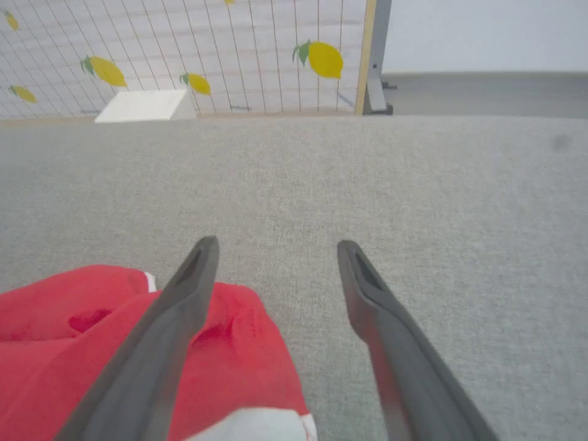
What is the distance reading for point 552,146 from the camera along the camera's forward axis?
0.851 feet

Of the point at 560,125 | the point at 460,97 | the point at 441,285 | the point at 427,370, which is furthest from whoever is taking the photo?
the point at 460,97

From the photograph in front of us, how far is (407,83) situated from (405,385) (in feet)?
3.31

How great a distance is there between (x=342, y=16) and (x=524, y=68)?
0.56 metres

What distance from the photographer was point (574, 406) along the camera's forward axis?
140mm

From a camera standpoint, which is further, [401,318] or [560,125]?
[560,125]

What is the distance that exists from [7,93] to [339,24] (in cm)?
104.5

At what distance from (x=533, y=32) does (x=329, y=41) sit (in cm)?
52.9

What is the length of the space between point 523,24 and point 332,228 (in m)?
0.91

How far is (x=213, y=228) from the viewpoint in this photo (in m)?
0.21

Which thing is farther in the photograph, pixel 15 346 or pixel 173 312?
pixel 15 346

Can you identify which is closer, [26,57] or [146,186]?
[146,186]

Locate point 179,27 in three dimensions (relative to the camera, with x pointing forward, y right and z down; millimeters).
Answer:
(683, -270, -457)

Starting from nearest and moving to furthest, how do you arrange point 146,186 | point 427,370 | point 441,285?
point 427,370 → point 441,285 → point 146,186

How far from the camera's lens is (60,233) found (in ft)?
0.72

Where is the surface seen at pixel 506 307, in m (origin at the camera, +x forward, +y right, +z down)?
(0.169, 0.113, 0.047)

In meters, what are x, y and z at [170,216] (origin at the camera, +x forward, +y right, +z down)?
(0.221, -0.093, -0.003)

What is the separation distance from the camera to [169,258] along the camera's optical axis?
19.7 cm

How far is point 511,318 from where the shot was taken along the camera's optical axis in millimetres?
165

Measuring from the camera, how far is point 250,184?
0.788ft

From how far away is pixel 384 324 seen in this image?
0.08 metres

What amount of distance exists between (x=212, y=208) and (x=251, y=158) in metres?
0.07

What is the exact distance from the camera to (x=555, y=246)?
0.19 metres
